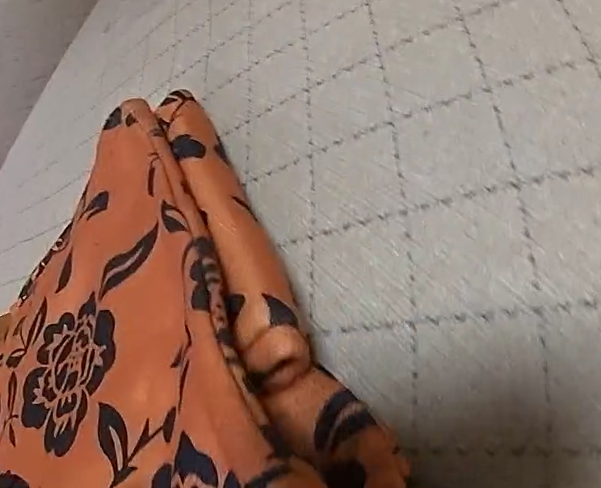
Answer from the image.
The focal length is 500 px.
### Can you tell me whether the surface at (216, 365) or the surface at (140, 87) is closer to the camera?
Options: the surface at (140, 87) | the surface at (216, 365)
the surface at (216, 365)

### State how much farther from the camera the surface at (138, 77) is than the surface at (325, 109).
Options: 25.6 centimeters | 14.6 centimeters
14.6 centimeters

### Tell me how far into the scene the surface at (25, 261) sits, measured from the camera.
Options: 37.9 centimeters | 25.6 centimeters | 56.2 centimeters
37.9 centimeters

### Determine whether the surface at (226, 171) or the surface at (505, 288) is closer to the camera.
Options: the surface at (505, 288) | the surface at (226, 171)
the surface at (505, 288)

### I need the actual distance from the surface at (140, 87) to the surface at (325, 109), not the on-screen one.
Options: 36.1 centimeters | 19.0 centimeters
19.0 centimeters

